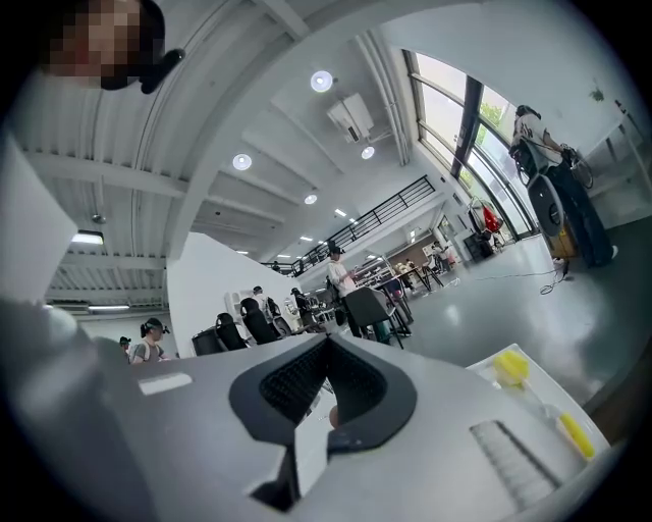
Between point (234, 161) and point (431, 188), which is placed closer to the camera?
point (234, 161)

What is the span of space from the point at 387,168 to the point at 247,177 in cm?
568.5

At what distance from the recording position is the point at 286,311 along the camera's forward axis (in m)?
4.605

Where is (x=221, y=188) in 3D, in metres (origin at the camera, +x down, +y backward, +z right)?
(-2.714, -4.904, -4.132)

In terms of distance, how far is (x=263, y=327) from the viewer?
1334mm

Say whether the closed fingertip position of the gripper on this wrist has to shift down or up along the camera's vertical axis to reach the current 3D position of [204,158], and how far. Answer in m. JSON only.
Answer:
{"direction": "up", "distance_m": 0.967}

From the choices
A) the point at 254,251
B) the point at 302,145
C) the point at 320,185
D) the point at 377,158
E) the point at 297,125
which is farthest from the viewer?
the point at 254,251

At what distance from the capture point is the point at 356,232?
6.606 meters

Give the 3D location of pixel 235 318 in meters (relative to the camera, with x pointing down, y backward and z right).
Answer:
(1.334, -2.985, -2.070)

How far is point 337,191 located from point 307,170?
171.6 centimetres

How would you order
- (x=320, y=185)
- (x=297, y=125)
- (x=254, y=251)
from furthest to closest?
(x=254, y=251) → (x=320, y=185) → (x=297, y=125)

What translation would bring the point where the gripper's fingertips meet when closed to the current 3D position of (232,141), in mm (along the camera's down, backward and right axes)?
(-1090, -921, -842)

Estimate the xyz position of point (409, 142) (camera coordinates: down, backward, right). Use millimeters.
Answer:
(-4096, -4279, 2812)

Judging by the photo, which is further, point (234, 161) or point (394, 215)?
point (394, 215)

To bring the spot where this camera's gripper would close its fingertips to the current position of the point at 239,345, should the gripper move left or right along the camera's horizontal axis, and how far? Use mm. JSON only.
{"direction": "left", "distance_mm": 1024}

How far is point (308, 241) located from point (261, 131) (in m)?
5.859

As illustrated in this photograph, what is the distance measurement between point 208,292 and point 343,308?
291.1 centimetres

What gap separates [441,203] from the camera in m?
4.672

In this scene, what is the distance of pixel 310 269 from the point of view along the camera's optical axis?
7.352 metres

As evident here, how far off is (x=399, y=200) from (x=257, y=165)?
5.564m

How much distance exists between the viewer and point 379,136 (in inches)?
168.18

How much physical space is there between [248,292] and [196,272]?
1367mm

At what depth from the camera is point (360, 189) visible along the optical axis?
634.2 cm

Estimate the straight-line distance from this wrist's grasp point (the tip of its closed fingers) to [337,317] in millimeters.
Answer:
2406

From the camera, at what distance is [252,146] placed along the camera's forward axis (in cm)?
409.2

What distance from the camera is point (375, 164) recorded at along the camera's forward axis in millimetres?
5943

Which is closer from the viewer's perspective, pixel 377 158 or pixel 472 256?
pixel 472 256
